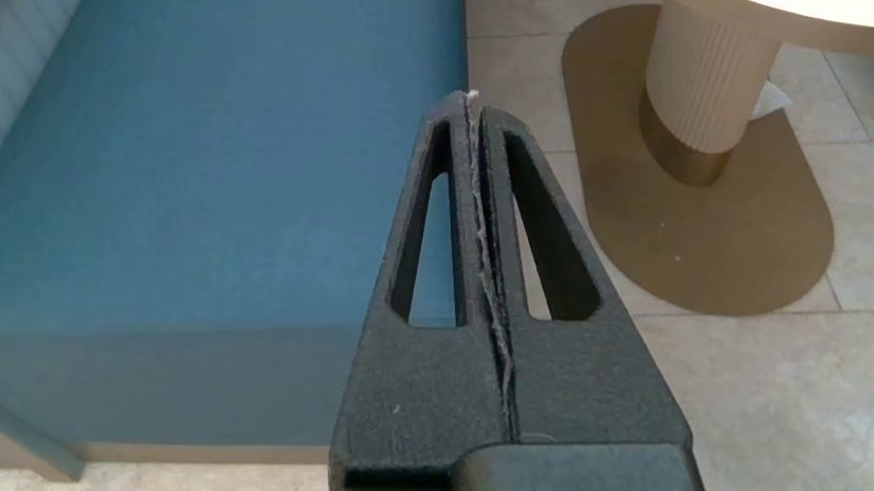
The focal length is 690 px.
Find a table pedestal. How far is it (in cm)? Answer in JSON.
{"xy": [706, 86], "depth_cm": 103.6}
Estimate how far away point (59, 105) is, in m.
0.786
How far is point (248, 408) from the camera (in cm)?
74.7
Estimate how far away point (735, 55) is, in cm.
97.2
